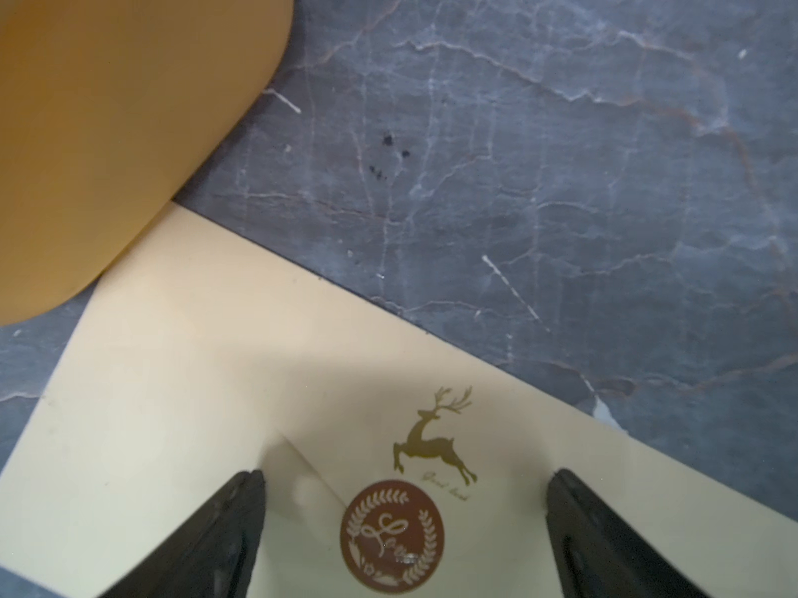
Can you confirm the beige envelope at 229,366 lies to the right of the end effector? no
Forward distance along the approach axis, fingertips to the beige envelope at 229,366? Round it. Roughly 2 centimetres ahead of the tips.
